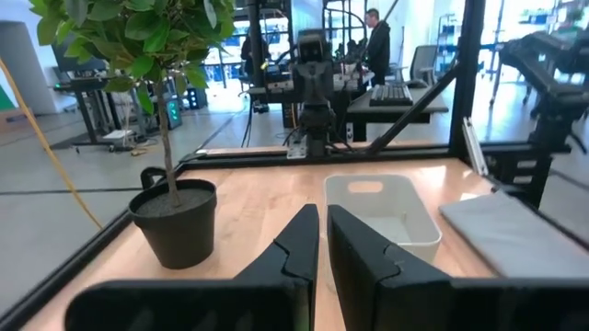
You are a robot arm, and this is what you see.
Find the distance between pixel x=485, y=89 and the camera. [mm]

4442

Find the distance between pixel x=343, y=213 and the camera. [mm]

97

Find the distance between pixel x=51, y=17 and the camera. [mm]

319

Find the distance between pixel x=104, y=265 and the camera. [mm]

446

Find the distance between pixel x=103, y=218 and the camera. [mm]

2242

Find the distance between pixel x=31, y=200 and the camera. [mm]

2652

